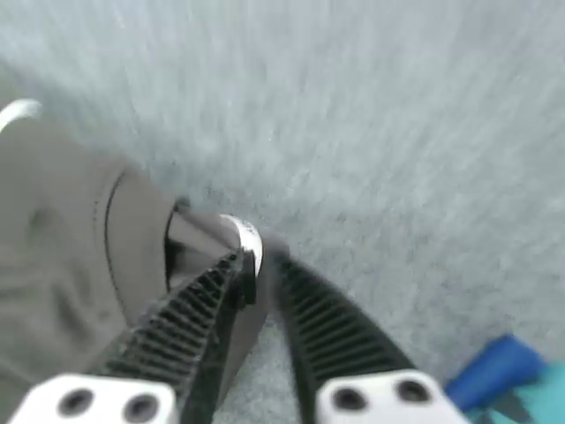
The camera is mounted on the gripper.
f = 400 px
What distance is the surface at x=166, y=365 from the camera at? 8.3 cm.
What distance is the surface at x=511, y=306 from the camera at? 21.1 cm.
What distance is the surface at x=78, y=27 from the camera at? 18.5 cm.
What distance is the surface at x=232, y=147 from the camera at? 19.4 cm.
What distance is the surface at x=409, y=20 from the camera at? 20.2 cm.
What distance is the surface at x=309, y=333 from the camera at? 9.4 cm.
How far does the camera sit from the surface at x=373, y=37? 20.0 cm.
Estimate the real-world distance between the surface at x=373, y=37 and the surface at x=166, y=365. 18.0 cm.
